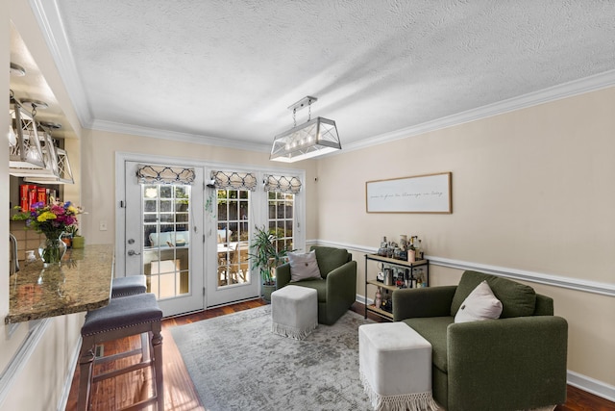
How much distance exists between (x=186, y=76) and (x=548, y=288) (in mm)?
3404

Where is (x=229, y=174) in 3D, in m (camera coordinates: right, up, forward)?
(-1.12, 0.44, 4.12)

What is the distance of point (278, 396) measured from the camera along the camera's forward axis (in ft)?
7.12

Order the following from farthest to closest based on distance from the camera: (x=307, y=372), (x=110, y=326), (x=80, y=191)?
1. (x=80, y=191)
2. (x=307, y=372)
3. (x=110, y=326)

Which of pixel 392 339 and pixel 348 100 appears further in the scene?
pixel 348 100

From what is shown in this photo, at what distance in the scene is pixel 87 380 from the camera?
1658 millimetres

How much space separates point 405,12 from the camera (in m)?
1.48

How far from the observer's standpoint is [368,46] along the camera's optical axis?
1780 millimetres

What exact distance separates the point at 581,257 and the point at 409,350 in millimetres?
1596

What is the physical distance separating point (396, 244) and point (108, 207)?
345cm

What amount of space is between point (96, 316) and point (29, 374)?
16.2 inches

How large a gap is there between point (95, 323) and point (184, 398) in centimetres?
95

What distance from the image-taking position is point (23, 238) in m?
2.14

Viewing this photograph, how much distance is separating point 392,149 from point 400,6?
2.43 m

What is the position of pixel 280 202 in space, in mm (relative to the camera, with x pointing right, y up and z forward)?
(-446, 47, 4695)

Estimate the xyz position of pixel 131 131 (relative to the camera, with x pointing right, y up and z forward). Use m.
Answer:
(-2.10, 0.88, 3.44)

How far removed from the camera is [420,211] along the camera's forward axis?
3.39 meters

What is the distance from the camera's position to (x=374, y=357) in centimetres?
205

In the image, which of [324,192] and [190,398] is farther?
[324,192]

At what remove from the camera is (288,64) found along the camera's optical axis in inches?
78.0

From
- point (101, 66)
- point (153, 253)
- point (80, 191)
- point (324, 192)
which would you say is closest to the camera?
point (101, 66)

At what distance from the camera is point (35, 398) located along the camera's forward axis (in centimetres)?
142

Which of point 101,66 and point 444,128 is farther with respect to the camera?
point 444,128
